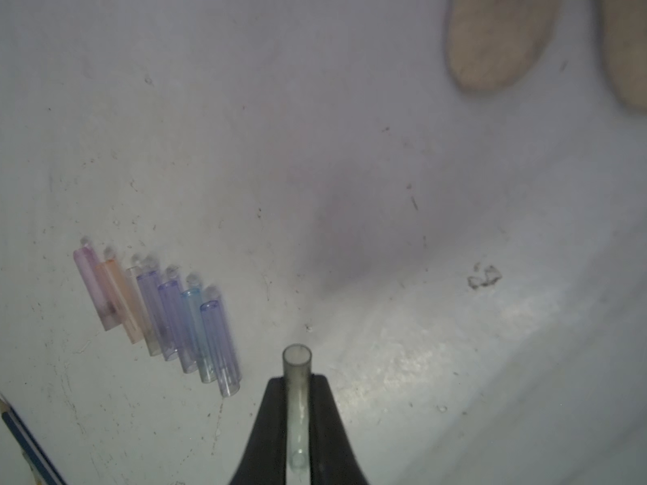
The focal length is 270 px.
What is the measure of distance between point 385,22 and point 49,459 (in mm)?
376

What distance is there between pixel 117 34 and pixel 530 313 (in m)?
0.208

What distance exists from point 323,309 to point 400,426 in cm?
6.2

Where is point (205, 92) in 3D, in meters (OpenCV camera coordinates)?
(-0.053, -0.062, 0.114)

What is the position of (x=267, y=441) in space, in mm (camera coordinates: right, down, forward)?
(-14, 45, 66)

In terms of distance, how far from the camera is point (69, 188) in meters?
0.143

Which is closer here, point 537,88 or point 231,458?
point 537,88

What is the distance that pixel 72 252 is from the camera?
0.506 feet

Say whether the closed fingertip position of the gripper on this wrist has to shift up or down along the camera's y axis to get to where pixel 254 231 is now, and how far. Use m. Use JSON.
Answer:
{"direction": "up", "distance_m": 0.054}

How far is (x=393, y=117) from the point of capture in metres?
0.103

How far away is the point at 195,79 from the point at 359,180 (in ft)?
0.273

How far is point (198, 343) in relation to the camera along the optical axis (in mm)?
138

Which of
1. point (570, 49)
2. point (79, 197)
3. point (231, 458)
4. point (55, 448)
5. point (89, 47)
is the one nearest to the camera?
point (570, 49)

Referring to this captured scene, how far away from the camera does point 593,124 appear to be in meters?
0.093

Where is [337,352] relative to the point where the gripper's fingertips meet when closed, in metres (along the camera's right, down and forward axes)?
(0.016, -0.001, 0.034)

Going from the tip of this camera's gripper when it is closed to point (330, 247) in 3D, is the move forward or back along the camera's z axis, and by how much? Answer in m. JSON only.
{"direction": "forward", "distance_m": 0.023}

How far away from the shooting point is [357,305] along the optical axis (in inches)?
4.83

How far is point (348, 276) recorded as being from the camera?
0.120m

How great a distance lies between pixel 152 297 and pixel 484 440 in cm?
16.8

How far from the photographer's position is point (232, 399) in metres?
0.151

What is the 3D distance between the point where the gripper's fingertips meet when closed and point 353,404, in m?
0.052

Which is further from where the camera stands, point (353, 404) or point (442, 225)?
point (353, 404)

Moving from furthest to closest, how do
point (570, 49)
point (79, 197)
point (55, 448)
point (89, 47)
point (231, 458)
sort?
point (55, 448)
point (231, 458)
point (79, 197)
point (89, 47)
point (570, 49)

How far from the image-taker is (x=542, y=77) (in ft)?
0.302

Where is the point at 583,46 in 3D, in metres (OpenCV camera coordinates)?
(0.077, -0.054, 0.089)

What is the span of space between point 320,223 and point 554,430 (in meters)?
0.119

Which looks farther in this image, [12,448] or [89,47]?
[12,448]
